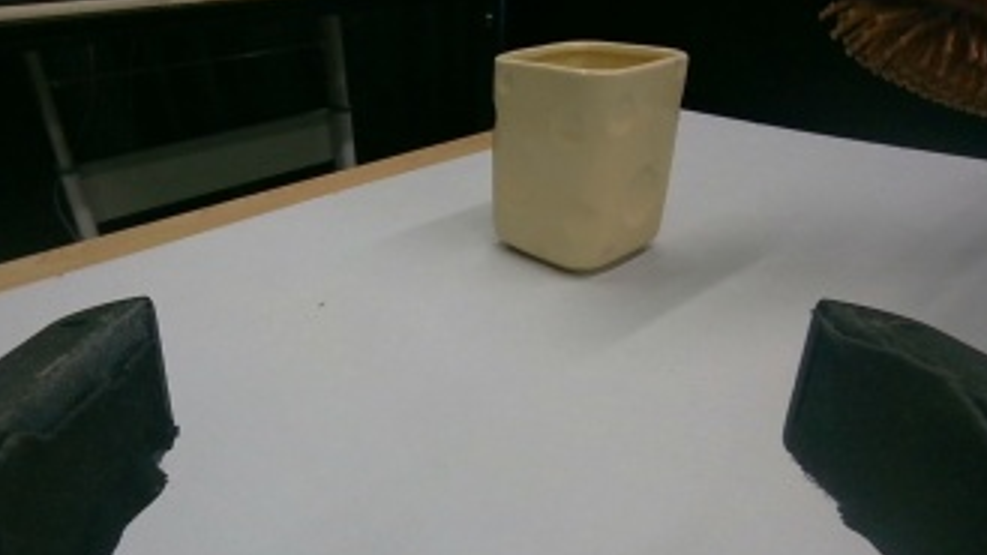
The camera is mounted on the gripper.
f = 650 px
From the lens, the cream square cup at pixel (589, 94) is about 31.5 cm away.
The true width of the cream square cup at pixel (589, 94) is 9.8 cm.
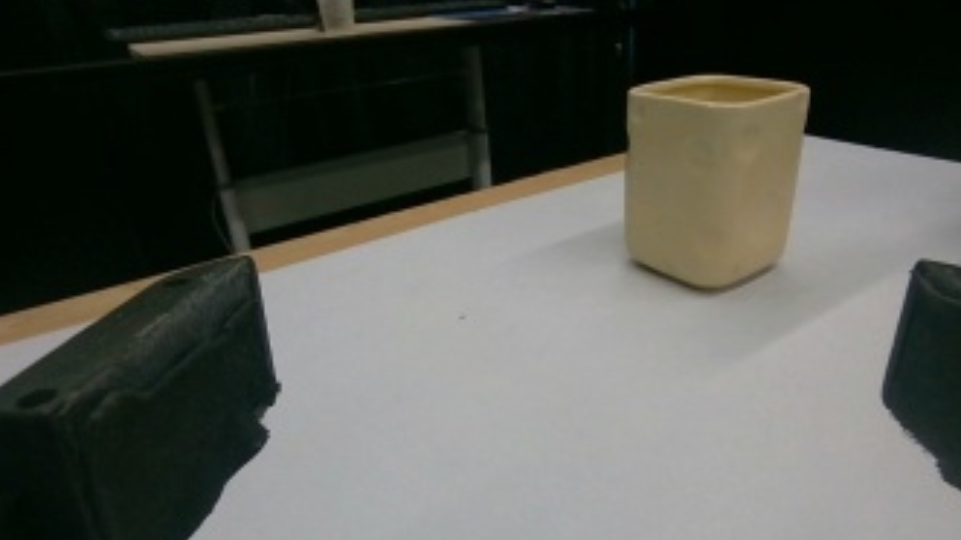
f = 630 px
From the lens, the cup at pixel (715, 123) is about 32.6 cm away.
The true width of the cup at pixel (715, 123) is 9.8 cm.
